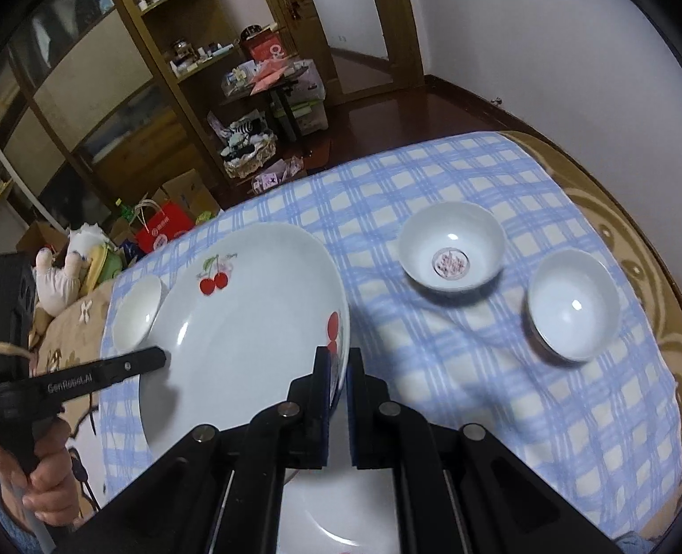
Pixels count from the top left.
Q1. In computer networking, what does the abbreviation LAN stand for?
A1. Local area network

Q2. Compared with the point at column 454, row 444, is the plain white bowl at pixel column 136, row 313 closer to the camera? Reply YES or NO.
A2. NO

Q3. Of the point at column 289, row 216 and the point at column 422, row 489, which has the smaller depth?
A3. the point at column 422, row 489

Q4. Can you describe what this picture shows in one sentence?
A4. A black gripper holds a white plate with a cherry design over a table with a blue-and-white checked cloth, with white bowls nearby and a cluttered room behind.

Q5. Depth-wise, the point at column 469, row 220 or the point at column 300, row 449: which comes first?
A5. the point at column 300, row 449

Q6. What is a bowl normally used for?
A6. Holding food or soup

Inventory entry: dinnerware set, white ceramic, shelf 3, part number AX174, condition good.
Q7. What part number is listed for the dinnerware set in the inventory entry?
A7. The part number listed is AX174.

